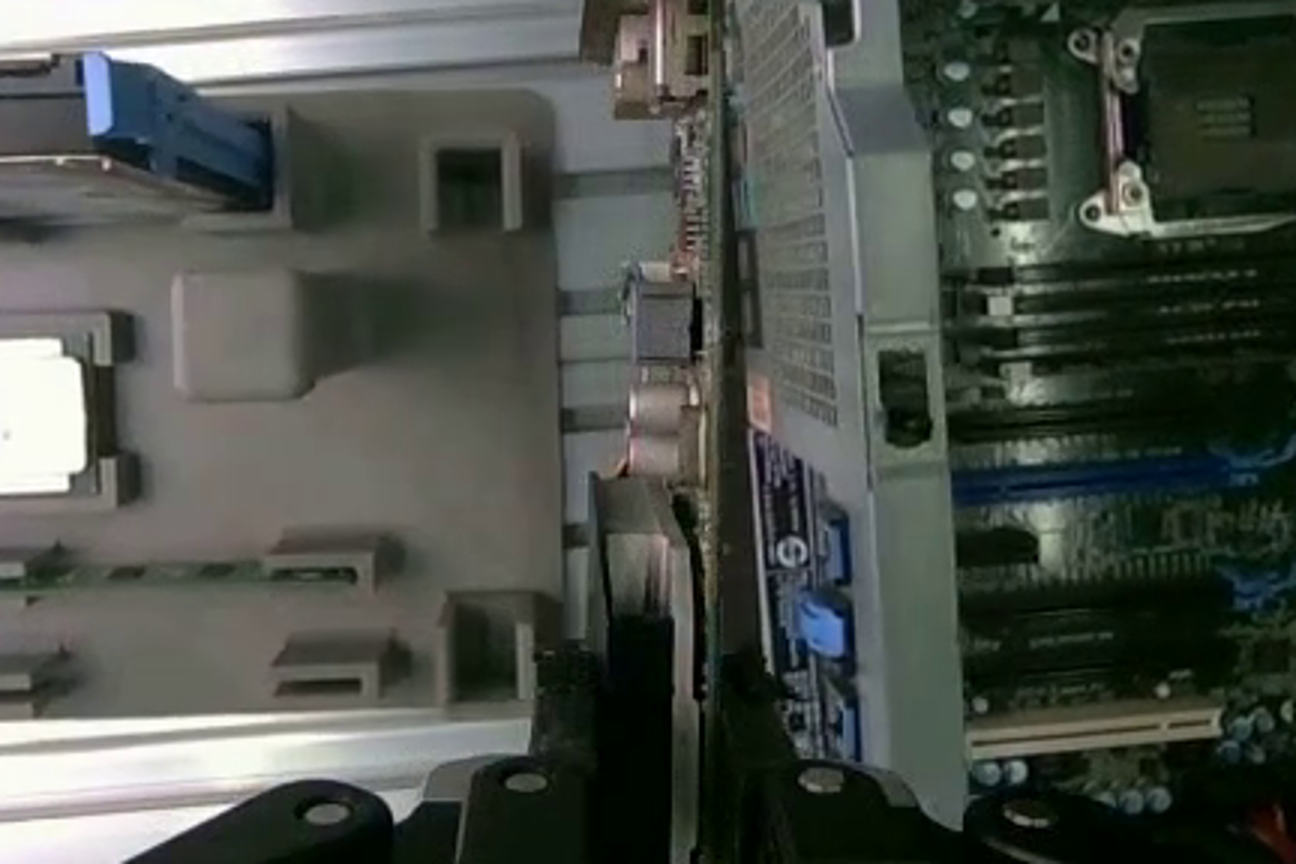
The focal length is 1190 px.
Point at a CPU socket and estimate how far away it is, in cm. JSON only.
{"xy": [1225, 97], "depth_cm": 38.9}
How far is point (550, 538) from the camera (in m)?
0.403
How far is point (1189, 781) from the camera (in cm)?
39.3
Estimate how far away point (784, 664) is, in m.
0.394
